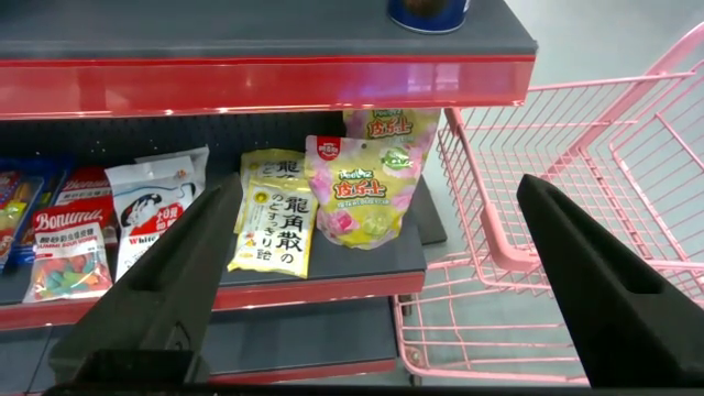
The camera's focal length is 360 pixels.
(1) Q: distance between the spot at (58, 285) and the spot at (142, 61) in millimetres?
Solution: Best guess: 494 millimetres.
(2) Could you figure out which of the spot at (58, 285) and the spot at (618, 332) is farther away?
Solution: The spot at (58, 285) is further away.
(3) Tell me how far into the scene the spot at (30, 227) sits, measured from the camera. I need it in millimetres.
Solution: Approximately 591 millimetres.
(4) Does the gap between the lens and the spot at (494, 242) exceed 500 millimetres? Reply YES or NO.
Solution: NO.
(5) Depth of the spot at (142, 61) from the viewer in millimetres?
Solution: It's roughly 240 millimetres from the lens.
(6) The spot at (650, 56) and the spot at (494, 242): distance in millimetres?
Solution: That's roughly 2587 millimetres.
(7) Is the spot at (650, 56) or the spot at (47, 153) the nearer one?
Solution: The nearer one is the spot at (47, 153).
